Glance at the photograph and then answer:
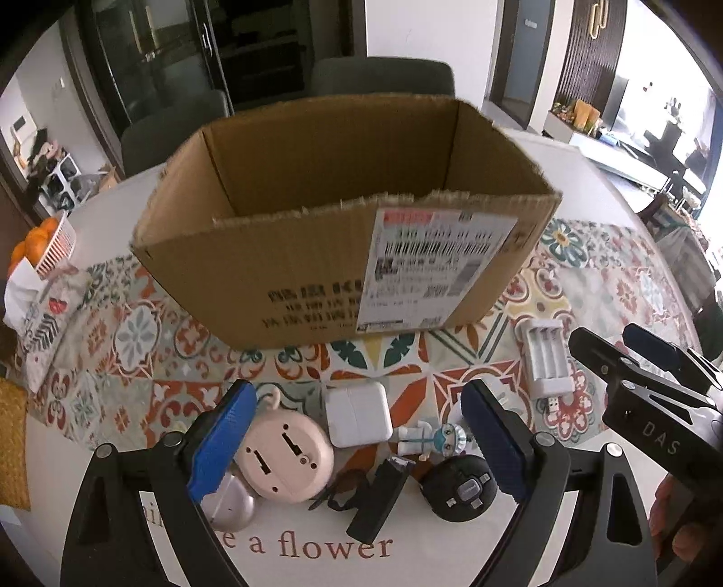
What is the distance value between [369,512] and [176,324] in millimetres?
262

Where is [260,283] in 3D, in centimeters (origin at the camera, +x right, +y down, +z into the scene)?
(-5.3, -1.3, 14.3)

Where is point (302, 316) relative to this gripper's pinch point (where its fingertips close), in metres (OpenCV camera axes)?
(-0.037, -0.029, 0.053)

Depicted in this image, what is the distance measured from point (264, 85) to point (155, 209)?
10.980 ft

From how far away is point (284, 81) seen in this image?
2.25 metres

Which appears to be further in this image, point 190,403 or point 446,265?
point 190,403

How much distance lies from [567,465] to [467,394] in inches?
2.16

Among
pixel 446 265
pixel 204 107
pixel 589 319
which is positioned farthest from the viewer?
pixel 204 107

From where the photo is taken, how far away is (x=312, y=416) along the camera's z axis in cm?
21.1

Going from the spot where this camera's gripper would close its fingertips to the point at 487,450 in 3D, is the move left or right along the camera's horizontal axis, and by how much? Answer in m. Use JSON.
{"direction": "right", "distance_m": 0.045}

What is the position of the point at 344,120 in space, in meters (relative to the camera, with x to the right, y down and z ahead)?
(-0.012, -0.155, 0.193)

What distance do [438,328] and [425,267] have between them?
0.325 ft

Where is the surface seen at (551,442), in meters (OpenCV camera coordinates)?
(0.058, 0.041, 0.062)

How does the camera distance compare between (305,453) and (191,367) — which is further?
(191,367)

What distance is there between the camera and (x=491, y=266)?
0.508ft

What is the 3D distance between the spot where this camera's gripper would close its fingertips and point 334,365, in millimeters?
104

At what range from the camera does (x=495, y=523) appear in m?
0.15

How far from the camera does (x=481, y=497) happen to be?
15.0 centimetres

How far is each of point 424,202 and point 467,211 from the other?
22 mm

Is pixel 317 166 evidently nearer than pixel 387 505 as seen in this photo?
No

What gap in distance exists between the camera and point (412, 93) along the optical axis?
532 mm

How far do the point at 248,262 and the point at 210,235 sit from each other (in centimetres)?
2.5

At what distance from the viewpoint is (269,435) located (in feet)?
0.56

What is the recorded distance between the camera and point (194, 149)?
0.17m

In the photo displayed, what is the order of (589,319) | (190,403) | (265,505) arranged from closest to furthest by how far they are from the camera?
(265,505)
(190,403)
(589,319)

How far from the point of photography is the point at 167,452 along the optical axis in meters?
0.06

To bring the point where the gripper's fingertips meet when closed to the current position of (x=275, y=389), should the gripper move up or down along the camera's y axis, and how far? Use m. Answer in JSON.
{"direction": "down", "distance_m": 0.028}
